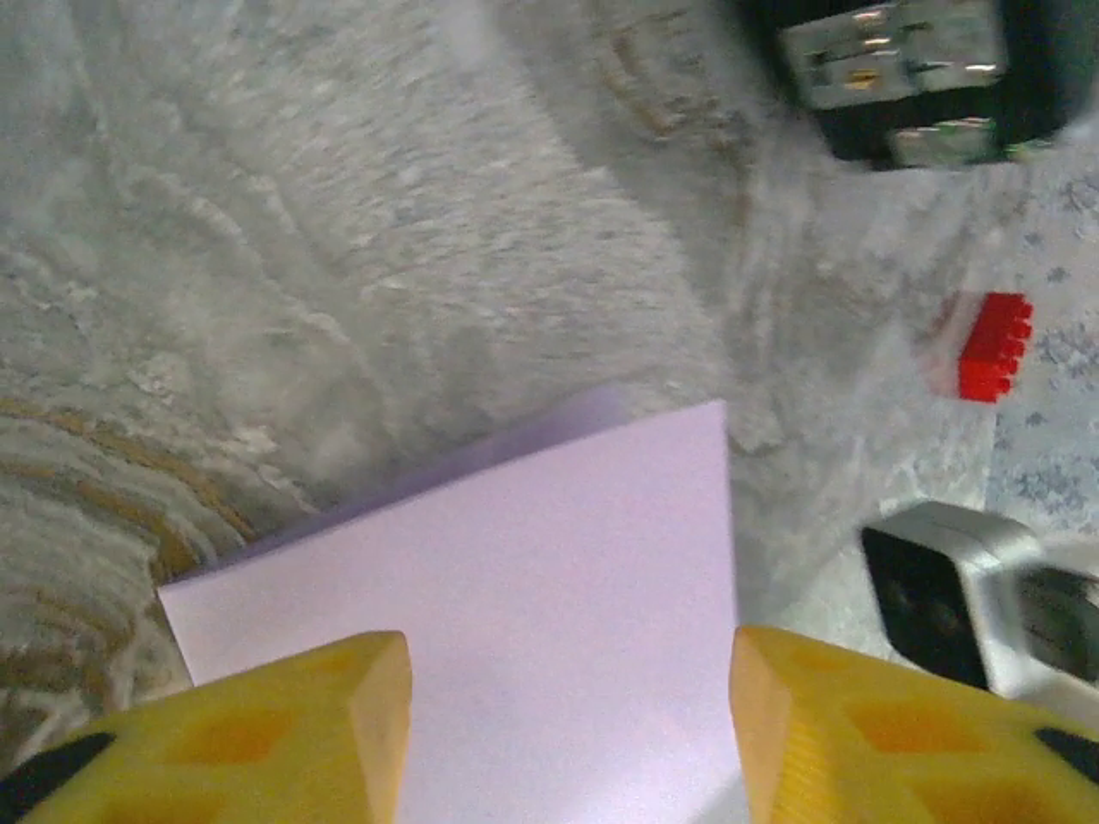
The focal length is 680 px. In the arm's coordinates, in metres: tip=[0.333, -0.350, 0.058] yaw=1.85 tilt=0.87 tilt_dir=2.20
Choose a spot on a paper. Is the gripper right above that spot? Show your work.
Paper: pixel (555, 584)
Spot straight below the gripper: (400, 583)
Gap right in the picture ≈ 0.040 m
Gap up in the picture ≈ -0.013 m
Picture right, in the arm's axes = (cos(yaw), sin(yaw)) = (cos(1.85), sin(1.85)) = (-0.276, 0.961)
Picture up, in the arm's axes = (-sin(yaw), cos(yaw)) = (-0.961, -0.276)
Move = gap right × picture right + gap up × picture up = 0.040 × (-0.276, 0.961) + (-0.013) × (-0.961, -0.276) = (0.001, 0.042) m
New position = tip + move = (0.333, -0.350) + (0.001, 0.042) = (0.334, -0.308) m
Length of the move = √(0.001² + 0.042²) = 0.042 m
Lined up (within 0.02 m)? 0.042 ≥ 0.02, so no
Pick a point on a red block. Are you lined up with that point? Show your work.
Red block: pixel (993, 351)
Spot straight below the gripper: (400, 583)
Gap right in the picture ≈ 0.383 m
Gap up in the picture ≈ 0.018 m
Picture right, in the arm's axes = (cos(yaw), sin(yaw)) = (cos(1.85), sin(1.85)) = (-0.276, 0.961)
Picture up, in the arm's axes = (-sin(yaw), cos(yaw)) = (-0.961, -0.276)
Move = gap right × picture right + gap up × picture up = 0.383 × (-0.276, 0.961) + 0.018 × (-0.961, -0.276) = (-0.123, 0.363) m
New position = tip + move = (0.333, -0.350) + (-0.123, 0.363) = (0.210, 0.013) m
Length of the move = √((-0.123)² + 0.363²) = 0.383 m
Lined up (within 0.02 m)? 0.383 ≥ 0.02, so no
